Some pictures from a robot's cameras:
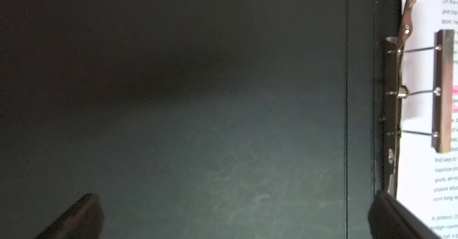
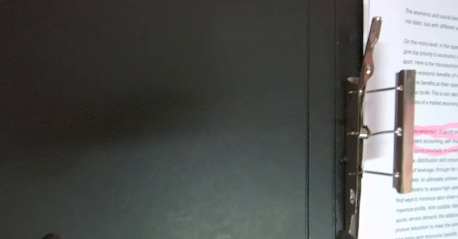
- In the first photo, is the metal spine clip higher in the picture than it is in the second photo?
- yes
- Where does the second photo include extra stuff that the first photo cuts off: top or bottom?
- top
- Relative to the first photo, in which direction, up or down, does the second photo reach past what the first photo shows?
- up
